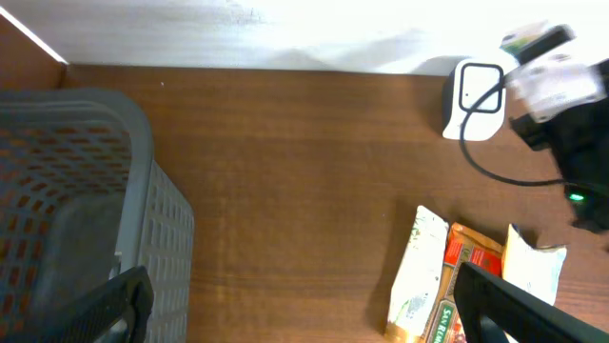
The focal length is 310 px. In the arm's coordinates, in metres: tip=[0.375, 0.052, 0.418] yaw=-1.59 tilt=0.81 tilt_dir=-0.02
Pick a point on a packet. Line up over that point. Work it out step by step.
Packet: pixel (417, 277)
Spot straight below the gripper: (304, 285)
Gap right in the picture ≈ 0.174 m
Gap up in the picture ≈ 0.012 m
Picture right, in the arm's axes = (cos(yaw), sin(yaw)) = (cos(-1.59), sin(-1.59)) = (-0.019, -1.000)
Picture up, in the arm's axes = (-sin(yaw), cos(yaw)) = (1.000, -0.019)
Move = gap right × picture right + gap up × picture up = 0.174 × (-0.019, -1.000) + 0.012 × (1.000, -0.019) = (0.009, -0.174) m
New position = tip + move = (0.375, 0.052) + (0.009, -0.174) = (0.384, -0.122) m
Length of the move = √(0.009² + (-0.174)²) = 0.174 m
Lined up to begin with (within 0.02 m)? 0.174 ≥ 0.02, so no
